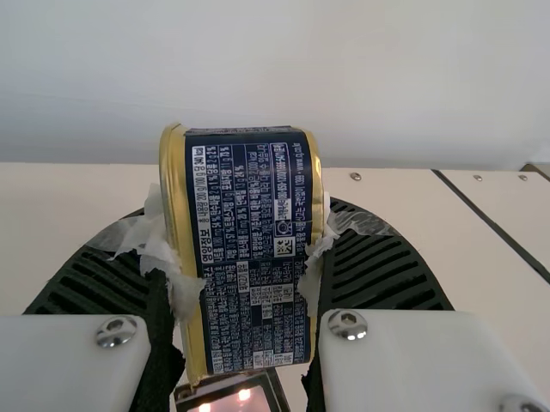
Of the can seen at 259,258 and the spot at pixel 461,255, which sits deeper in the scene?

The spot at pixel 461,255.

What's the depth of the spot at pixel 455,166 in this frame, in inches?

22.9 in.

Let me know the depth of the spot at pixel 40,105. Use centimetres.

28.7 cm.

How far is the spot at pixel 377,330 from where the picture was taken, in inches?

2.6 in.

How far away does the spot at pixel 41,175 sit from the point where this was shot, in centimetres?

26.3 cm.

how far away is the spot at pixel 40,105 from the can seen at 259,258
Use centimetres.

28.7 cm.

